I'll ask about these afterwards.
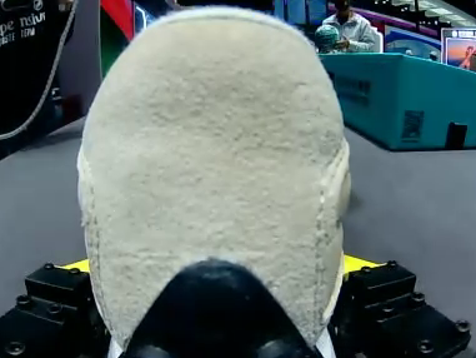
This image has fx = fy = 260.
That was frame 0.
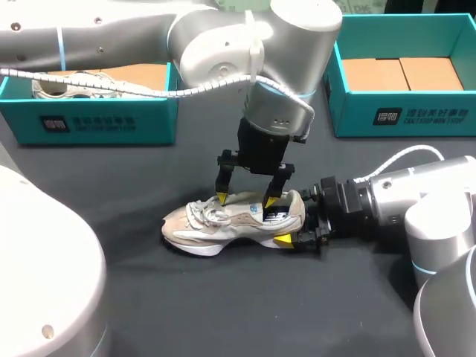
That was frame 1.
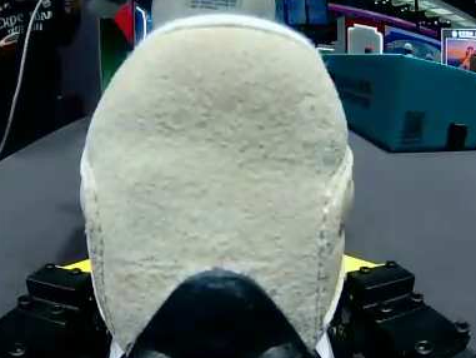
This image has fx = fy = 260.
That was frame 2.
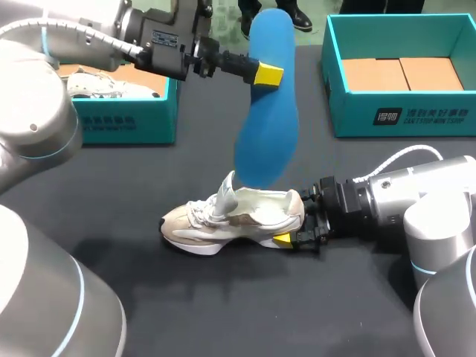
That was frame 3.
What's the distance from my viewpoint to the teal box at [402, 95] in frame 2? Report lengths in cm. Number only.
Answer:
30.8
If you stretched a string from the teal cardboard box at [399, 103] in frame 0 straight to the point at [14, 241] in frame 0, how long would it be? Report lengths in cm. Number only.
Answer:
45.7
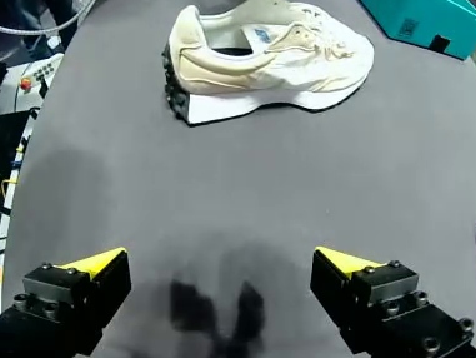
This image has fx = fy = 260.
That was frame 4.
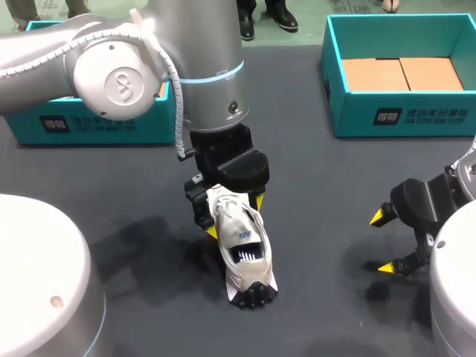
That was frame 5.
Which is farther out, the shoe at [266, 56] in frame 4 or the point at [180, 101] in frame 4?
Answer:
point at [180, 101] in frame 4
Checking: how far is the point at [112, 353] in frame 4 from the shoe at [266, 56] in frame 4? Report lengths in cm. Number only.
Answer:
31.7
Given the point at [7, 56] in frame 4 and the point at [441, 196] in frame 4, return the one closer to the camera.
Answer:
point at [441, 196] in frame 4
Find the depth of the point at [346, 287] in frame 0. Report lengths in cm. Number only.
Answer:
8.1
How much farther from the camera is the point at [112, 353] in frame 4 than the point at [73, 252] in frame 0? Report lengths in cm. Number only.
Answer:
3.5
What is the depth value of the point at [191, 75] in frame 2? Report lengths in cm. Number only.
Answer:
5.5
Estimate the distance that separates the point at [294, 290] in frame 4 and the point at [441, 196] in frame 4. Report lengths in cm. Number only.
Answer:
24.5
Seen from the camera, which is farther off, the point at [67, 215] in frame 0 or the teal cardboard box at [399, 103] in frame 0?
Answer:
teal cardboard box at [399, 103] in frame 0
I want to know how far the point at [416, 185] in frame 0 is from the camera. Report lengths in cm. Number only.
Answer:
24.3
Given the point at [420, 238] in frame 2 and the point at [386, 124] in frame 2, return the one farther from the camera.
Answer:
point at [386, 124] in frame 2
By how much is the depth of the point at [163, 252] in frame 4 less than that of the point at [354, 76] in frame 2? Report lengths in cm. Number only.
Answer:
20.1
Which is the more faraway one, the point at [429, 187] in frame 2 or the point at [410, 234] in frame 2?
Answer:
point at [429, 187] in frame 2
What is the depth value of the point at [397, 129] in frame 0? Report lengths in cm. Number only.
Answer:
32.6
